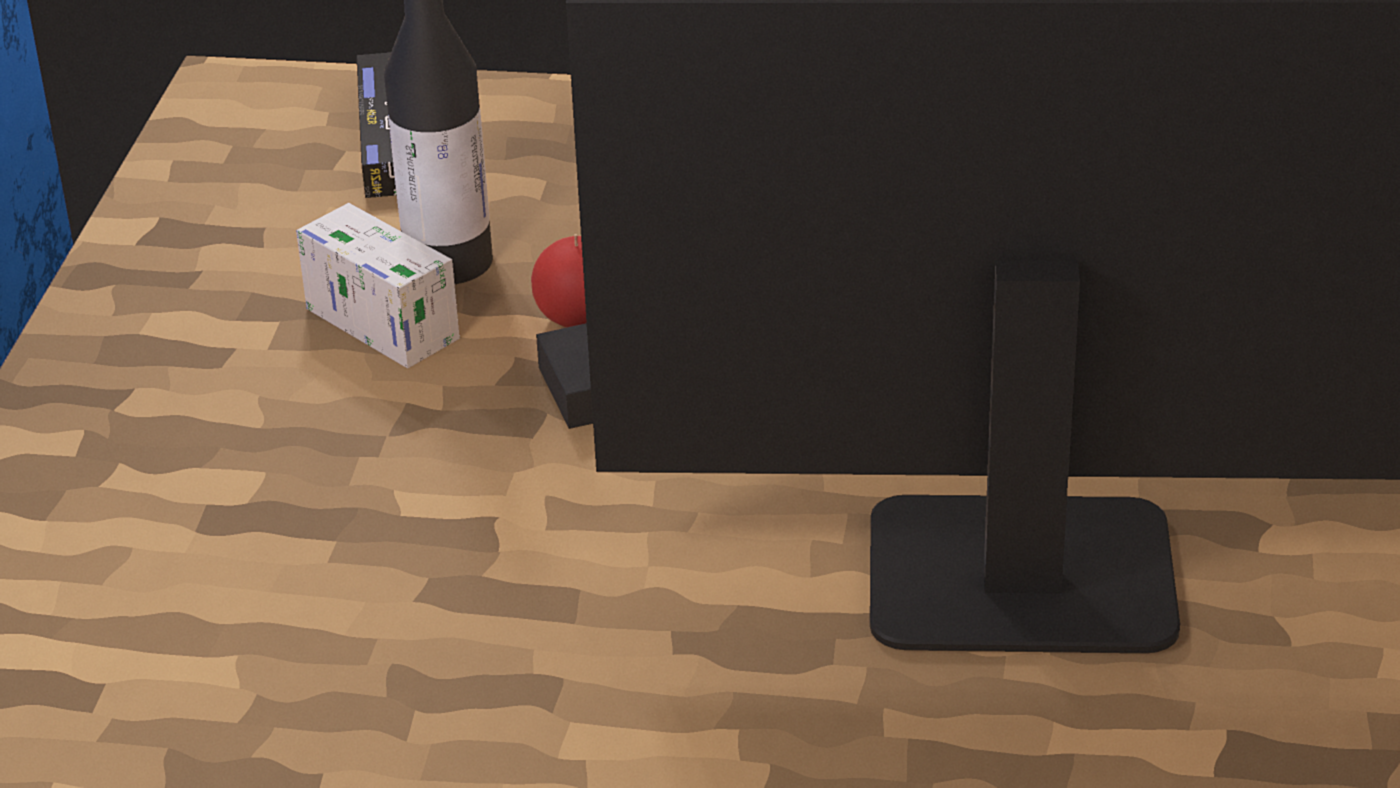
distance camera to the box seen at (378, 284) (feet)	7
the monitor seen at (994, 273) z distance from camera (feet)	6
viewer distance to pixel (184, 435) (feet)	7
Distance (the monitor seen at (994, 273), the box seen at (378, 284)) (feet)	2
range to pixel (762, 727) (feet)	6
pixel (867, 497) camera distance (feet)	7
pixel (951, 460) observed depth (feet)	7
pixel (1157, 315) depth estimate (feet)	6
